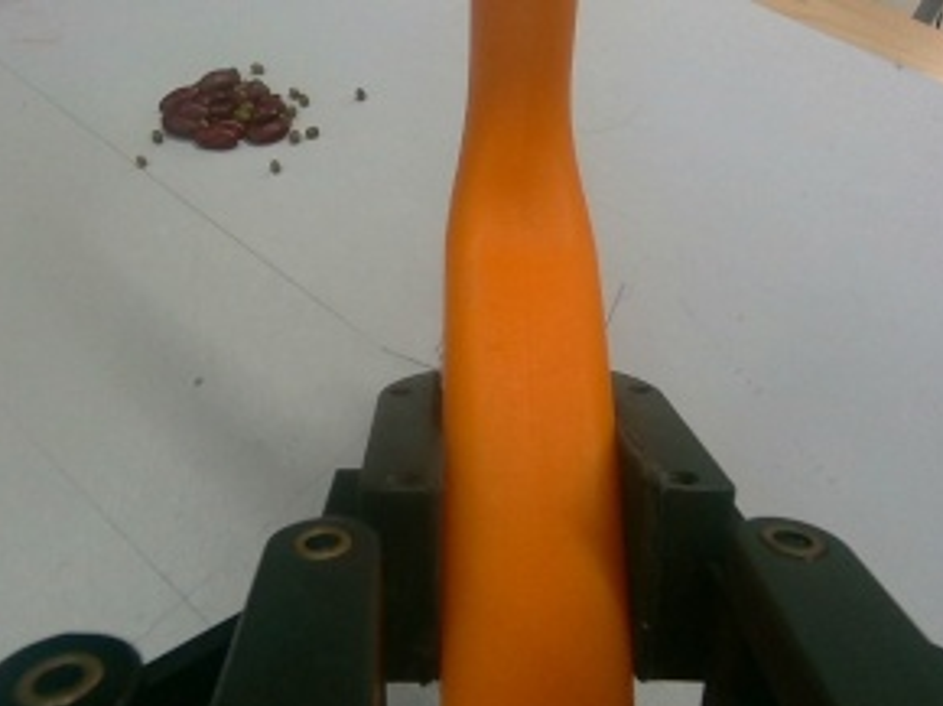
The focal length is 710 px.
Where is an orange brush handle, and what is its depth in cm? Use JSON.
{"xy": [534, 606], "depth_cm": 7.9}
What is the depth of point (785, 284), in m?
0.255
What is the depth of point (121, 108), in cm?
28.3
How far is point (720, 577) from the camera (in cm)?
7.4
